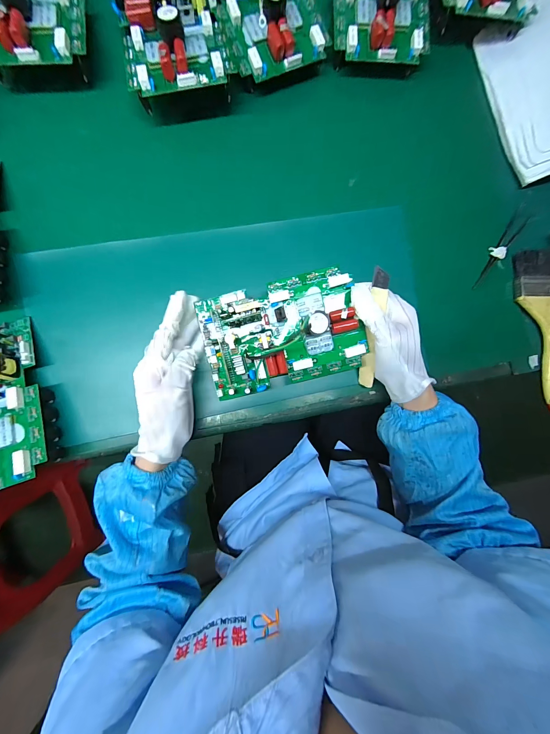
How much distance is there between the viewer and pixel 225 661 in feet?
0.68

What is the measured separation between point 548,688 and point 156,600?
32.6 centimetres

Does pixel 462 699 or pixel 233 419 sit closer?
pixel 462 699

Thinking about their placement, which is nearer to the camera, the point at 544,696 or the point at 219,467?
the point at 544,696

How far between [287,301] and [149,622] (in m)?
0.35

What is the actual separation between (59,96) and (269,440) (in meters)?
0.56

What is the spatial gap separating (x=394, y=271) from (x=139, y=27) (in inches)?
15.64

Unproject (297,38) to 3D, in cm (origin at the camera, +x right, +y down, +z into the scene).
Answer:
(2.6, -37.1, 32.5)

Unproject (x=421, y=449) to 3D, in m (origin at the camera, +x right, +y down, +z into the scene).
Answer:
(0.163, 0.092, 0.319)

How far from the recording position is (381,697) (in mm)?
156

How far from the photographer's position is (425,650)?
0.571 feet

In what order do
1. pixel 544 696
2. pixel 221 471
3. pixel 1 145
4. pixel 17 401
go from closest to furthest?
pixel 544 696 → pixel 17 401 → pixel 1 145 → pixel 221 471

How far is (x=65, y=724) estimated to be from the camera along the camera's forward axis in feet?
0.70

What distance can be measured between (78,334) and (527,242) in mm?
585

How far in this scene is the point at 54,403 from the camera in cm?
33.5

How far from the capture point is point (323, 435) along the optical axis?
506 mm

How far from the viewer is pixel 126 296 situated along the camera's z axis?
372mm

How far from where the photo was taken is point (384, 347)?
298 mm

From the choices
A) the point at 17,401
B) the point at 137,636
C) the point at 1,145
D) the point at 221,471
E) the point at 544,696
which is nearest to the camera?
the point at 544,696

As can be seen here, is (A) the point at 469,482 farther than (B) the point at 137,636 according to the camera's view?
Yes

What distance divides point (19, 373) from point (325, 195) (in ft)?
1.41

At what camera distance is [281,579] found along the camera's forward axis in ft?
0.84

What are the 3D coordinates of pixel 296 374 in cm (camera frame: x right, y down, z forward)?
(2.5, 0.9, 32.8)
